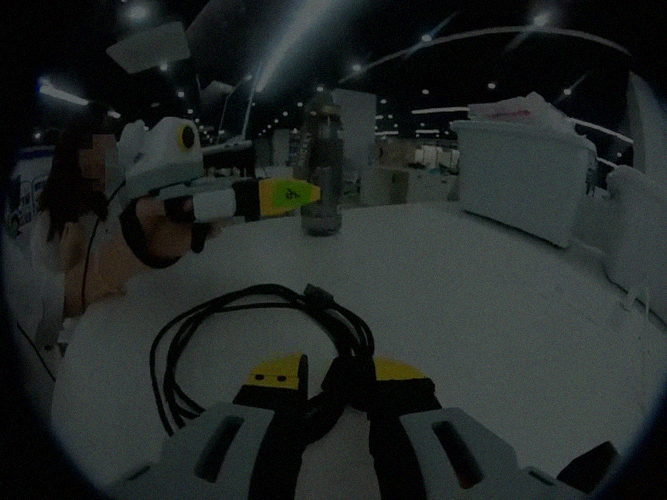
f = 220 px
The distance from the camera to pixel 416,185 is 2834 millimeters.
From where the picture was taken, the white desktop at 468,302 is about 201 millimeters away.
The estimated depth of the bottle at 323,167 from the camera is 323 millimeters.
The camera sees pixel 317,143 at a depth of 297 millimeters.
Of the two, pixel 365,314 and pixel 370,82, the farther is pixel 370,82.
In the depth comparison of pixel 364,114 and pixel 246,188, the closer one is pixel 246,188.
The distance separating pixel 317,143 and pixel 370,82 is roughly 4962 millimeters.
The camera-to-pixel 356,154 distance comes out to 4452 millimeters.
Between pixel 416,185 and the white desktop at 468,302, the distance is 2932 millimeters.
